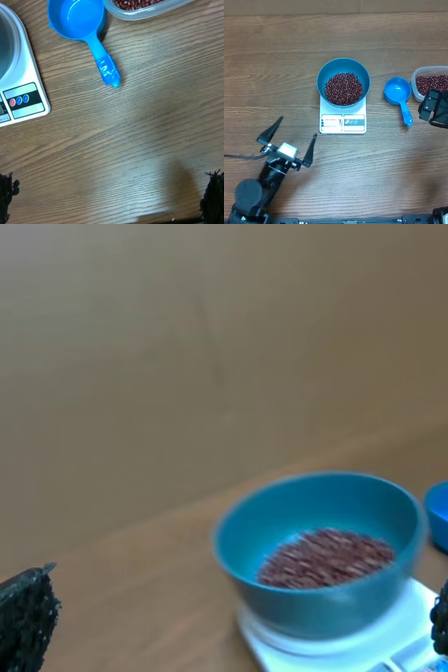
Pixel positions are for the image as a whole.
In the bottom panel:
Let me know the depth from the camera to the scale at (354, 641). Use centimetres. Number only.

29.1

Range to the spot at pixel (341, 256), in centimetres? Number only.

66.0

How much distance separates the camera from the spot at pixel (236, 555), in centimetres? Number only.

35.7

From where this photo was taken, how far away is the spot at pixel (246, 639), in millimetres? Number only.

341

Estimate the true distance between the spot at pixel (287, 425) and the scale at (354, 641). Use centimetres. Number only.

44.2

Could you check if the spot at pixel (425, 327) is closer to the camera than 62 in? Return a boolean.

true

